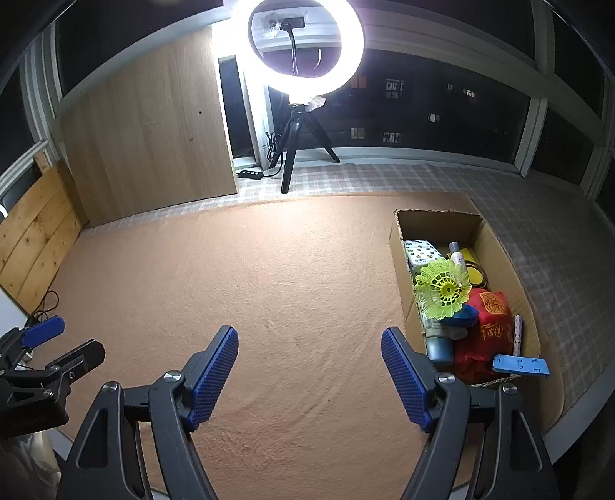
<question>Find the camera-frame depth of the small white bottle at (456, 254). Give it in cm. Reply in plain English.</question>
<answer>From the viewpoint of this photo, the small white bottle at (456, 254) is 28.6 centimeters away.</answer>
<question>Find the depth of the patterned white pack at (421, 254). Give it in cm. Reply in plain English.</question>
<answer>From the viewpoint of this photo, the patterned white pack at (421, 254) is 29.0 centimeters away.</answer>
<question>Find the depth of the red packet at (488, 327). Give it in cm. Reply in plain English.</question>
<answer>From the viewpoint of this photo, the red packet at (488, 327) is 20.6 centimeters away.</answer>
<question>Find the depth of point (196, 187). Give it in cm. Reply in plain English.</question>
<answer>From the viewpoint of this photo, point (196, 187) is 50.0 centimeters away.</answer>
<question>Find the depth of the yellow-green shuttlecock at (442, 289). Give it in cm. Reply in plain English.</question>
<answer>From the viewpoint of this photo, the yellow-green shuttlecock at (442, 289) is 22.9 centimeters away.</answer>
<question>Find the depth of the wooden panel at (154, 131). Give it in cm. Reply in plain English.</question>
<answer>From the viewpoint of this photo, the wooden panel at (154, 131) is 39.6 centimeters away.</answer>
